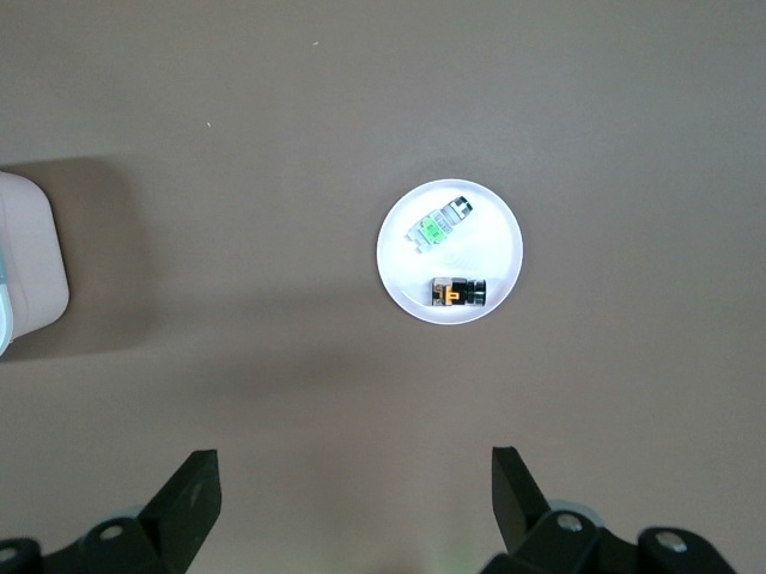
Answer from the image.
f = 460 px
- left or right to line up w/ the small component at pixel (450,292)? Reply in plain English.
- Confirmed: right.
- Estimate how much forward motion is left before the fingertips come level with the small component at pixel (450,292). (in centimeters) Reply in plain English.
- 41.2 centimeters along the approach axis.
